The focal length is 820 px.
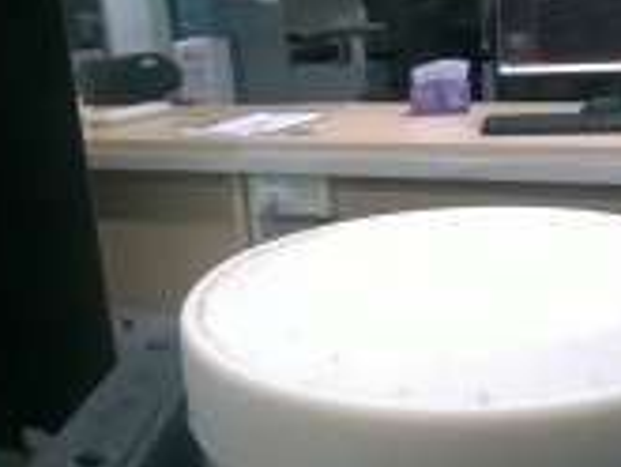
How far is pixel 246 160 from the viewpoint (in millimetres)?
1763

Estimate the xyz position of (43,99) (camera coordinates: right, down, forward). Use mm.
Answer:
(-430, -213, 1406)

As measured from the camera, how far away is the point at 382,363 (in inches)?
2.47

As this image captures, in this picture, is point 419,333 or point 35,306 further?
point 35,306

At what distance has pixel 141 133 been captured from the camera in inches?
75.16

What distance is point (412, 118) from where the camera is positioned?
6.159 ft

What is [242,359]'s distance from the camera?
65 mm

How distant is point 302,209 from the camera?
1803 millimetres

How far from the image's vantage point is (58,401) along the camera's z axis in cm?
161.7

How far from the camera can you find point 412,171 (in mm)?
1589

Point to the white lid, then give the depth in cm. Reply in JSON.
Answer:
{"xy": [479, 416], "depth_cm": 5.5}

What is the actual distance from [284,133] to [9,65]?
0.589m

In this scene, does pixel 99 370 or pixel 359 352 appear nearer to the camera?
pixel 359 352

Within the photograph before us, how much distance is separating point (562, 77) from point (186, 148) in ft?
2.657

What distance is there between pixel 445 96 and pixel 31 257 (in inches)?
37.13

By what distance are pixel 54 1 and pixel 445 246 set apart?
4.446ft

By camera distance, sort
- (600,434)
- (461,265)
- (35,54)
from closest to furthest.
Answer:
(600,434) → (461,265) → (35,54)

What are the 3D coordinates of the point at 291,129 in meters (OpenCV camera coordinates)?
(-0.036, -0.220, 1.825)
